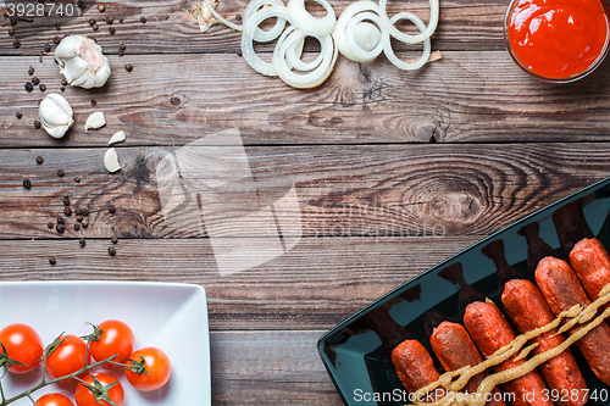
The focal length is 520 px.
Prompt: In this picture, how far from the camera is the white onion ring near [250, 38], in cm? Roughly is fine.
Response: ~48 cm

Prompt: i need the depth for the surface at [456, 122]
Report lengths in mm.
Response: ~481 mm

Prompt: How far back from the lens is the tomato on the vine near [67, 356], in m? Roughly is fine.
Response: ~0.44 m

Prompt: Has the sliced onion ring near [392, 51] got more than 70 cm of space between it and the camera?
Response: No

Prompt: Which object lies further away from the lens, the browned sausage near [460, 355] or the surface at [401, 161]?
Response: The surface at [401, 161]

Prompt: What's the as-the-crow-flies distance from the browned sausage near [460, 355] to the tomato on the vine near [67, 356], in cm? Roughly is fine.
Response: ~33 cm

